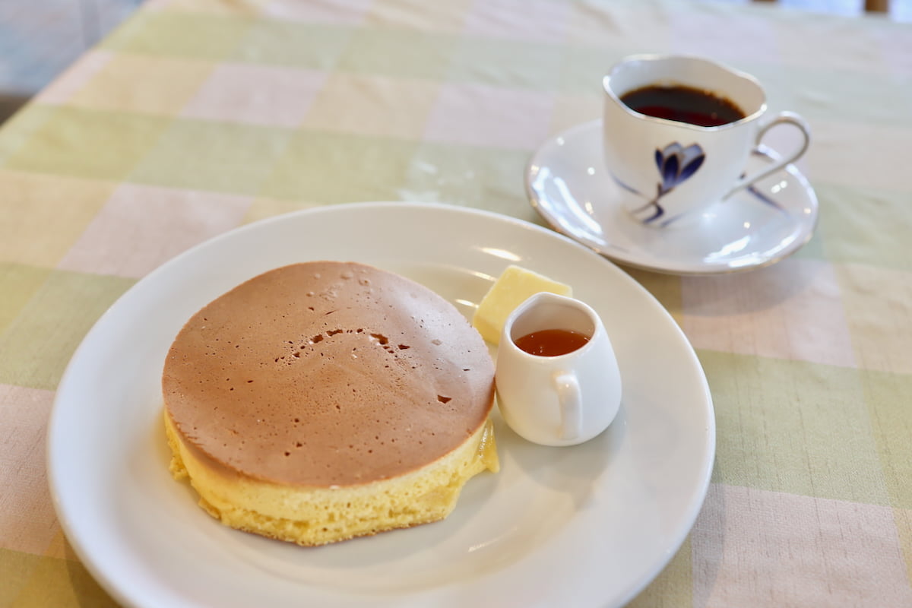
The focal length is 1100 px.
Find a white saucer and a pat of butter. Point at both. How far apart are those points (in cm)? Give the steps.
White saucer: pixel (667, 249), depth ≈ 51.2 cm
Pat of butter: pixel (511, 299), depth ≈ 46.1 cm
Gap across the image ≈ 7.9 cm
Depth gap = 51.2 − 46.1 = 5.1 cm
Total distance = √(gap across the image² + depth gap²) = √(7.9² + 5.1²) = 9.4 cm
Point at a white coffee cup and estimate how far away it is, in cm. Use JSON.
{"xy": [684, 147], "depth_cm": 49.4}
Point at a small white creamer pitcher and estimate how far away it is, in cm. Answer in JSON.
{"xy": [557, 373], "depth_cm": 40.3}
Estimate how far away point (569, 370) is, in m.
0.404
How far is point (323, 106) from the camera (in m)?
0.624
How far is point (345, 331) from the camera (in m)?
0.436
